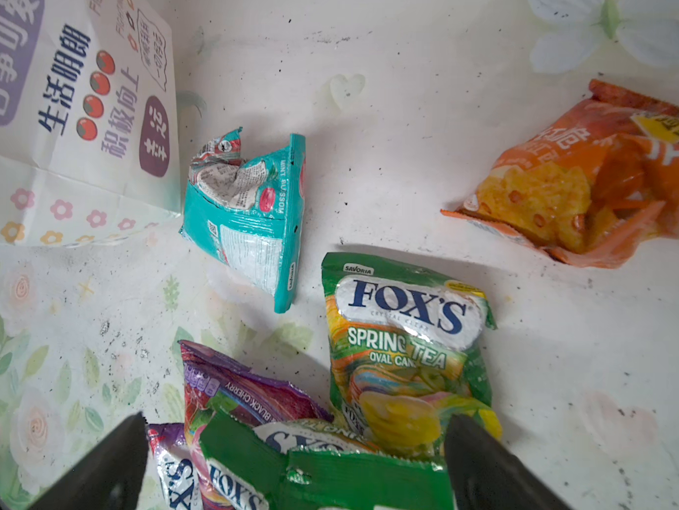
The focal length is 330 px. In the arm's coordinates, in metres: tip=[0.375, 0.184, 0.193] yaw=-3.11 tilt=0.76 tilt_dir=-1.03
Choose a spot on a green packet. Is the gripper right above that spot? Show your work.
Green packet: pixel (301, 487)
Going straight down, the gripper lands at: (379, 364)
Offset right in the image ≈ -0.030 m
Offset up in the image ≈ -0.048 m
Image right, in the arm's axes = (cos(yaw), sin(yaw)) = (cos(-3.11), sin(-3.11)) = (-1.000, -0.032)
Image up, in the arm's axes = (-sin(yaw), cos(yaw)) = (0.032, -1.000)
Move = offset right · image right + offset up · image up = -0.030 · (-1.000, -0.032) + (-0.048) · (0.032, -1.000) = (0.028, 0.049) m
New position = tip + move = (0.375, 0.184) + (0.028, 0.049) = (0.403, 0.233) m
Distance to move = √(0.028² + 0.049²) = 0.056 m
Lined up (within 0.02 m)? 0.056 ≥ 0.02, so no
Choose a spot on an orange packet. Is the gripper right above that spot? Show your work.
Orange packet: pixel (632, 172)
Going straight down, the gripper lands at: (379, 364)
Offset right in the image ≈ 0.125 m
Offset up in the image ≈ 0.090 m
Image right, in the arm's axes = (cos(yaw), sin(yaw)) = (cos(-3.11), sin(-3.11)) = (-1.000, -0.032)
Image up, in the arm's axes = (-sin(yaw), cos(yaw)) = (0.032, -1.000)
Move = offset right · image right + offset up · image up = 0.125 · (-1.000, -0.032) + 0.090 · (0.032, -1.000) = (-0.122, -0.094) m
New position = tip + move = (0.375, 0.184) + (-0.122, -0.094) = (0.253, 0.090) m
Distance to move = √((-0.122)² + (-0.094)²) = 0.154 m
Lined up (within 0.02 m)? 0.154 ≥ 0.02, so no
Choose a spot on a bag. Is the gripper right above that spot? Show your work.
Bag: pixel (5, 135)
Going straight down, the gripper lands at: (379, 364)
Offset right in the image ≈ -0.197 m
Offset up in the image ≈ 0.131 m
Image right, in the arm's axes = (cos(yaw), sin(yaw)) = (cos(-3.11), sin(-3.11)) = (-1.000, -0.032)
Image up, in the arm's axes = (-sin(yaw), cos(yaw)) = (0.032, -1.000)
Move = offset right · image right + offset up · image up = -0.197 · (-1.000, -0.032) + 0.131 · (0.032, -1.000) = (0.201, -0.125) m
New position = tip + move = (0.375, 0.184) + (0.201, -0.125) = (0.576, 0.059) m
Distance to move = √(0.201² + (-0.125)²) = 0.237 m
Lined up (within 0.02 m)? 0.237 ≥ 0.02, so no
